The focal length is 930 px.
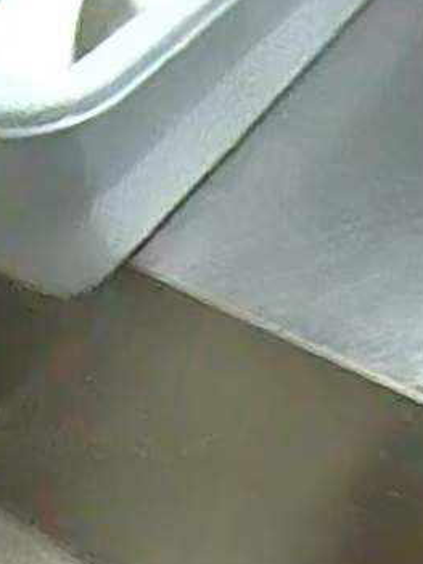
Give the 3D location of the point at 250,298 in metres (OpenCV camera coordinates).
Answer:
(0.022, 0.009, 0.522)

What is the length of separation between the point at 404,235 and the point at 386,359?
91 millimetres

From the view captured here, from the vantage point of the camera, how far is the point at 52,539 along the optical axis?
954 mm

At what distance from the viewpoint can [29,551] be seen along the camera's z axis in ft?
3.188

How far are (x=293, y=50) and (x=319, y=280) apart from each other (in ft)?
0.647

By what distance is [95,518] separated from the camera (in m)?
0.898

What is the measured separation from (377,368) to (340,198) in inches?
4.85

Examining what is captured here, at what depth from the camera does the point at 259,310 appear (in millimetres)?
520

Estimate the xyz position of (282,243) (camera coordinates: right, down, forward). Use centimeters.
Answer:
(4.2, -2.3, 55.0)

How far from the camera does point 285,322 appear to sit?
51.5 cm

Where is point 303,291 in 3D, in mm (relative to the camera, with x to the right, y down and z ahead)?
(52, 5, 528)

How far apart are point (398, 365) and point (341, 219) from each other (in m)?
0.107

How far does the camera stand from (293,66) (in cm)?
65.0

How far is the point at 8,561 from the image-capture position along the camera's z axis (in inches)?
38.28

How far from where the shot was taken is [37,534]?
96.7 centimetres

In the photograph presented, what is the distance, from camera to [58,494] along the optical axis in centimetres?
91.6
